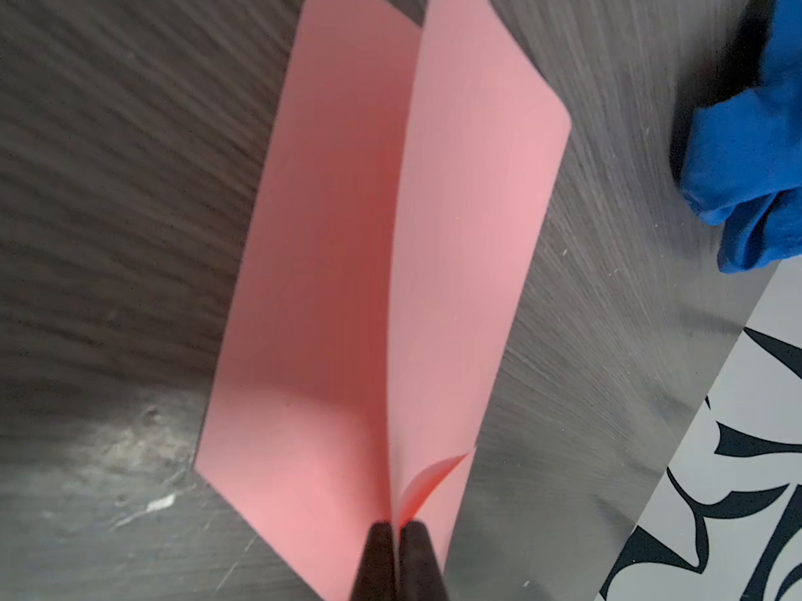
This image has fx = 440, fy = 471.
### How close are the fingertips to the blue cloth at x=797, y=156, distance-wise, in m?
Distance is 0.212 metres.

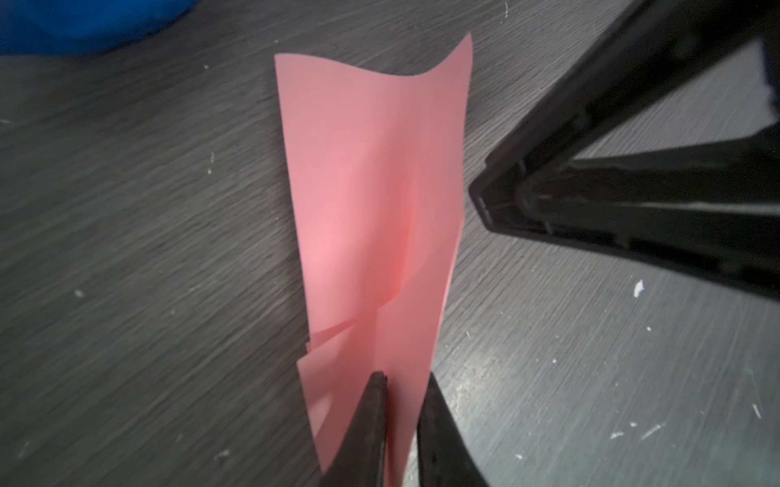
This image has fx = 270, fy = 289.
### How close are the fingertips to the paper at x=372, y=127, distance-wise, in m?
Distance is 0.107 metres.

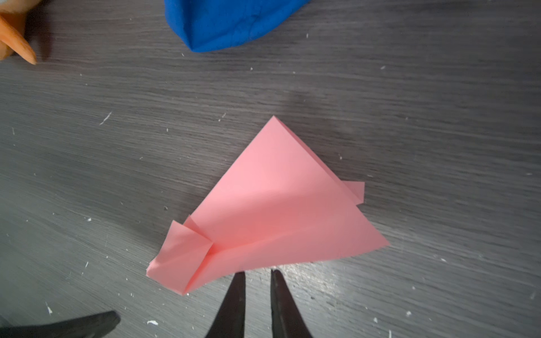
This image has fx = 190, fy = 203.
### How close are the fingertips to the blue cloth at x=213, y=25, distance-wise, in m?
Distance is 0.147 metres.

